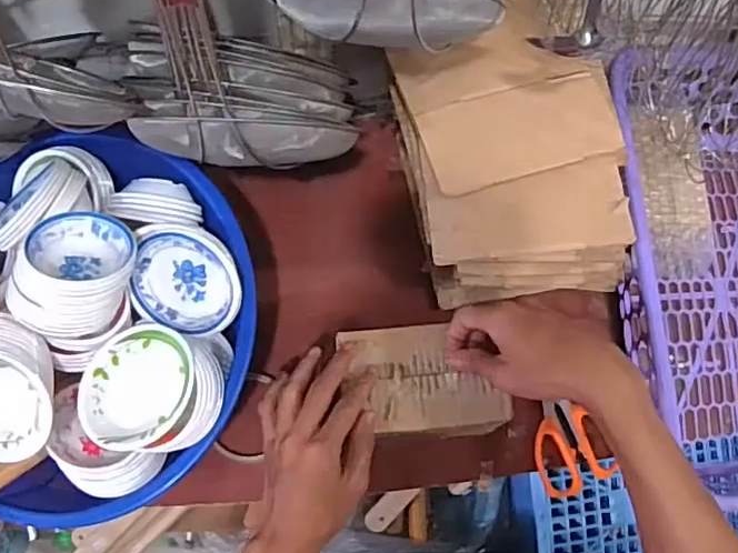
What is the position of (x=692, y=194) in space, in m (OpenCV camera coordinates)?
(0.320, -0.079, 0.620)

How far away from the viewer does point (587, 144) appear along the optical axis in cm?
52.6

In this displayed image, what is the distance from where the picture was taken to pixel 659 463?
407 millimetres

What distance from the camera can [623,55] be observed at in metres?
0.602

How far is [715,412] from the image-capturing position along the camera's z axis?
64.1 centimetres

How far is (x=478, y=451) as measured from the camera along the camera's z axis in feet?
2.033

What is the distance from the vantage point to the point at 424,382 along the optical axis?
53.3cm

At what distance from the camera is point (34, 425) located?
46.7 centimetres

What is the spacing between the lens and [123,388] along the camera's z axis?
1.561 feet

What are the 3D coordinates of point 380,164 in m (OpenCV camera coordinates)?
(0.012, -0.117, 0.714)

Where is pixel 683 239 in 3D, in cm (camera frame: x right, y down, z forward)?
(30.5, -3.4, 61.5)

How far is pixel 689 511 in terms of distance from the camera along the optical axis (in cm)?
39.1
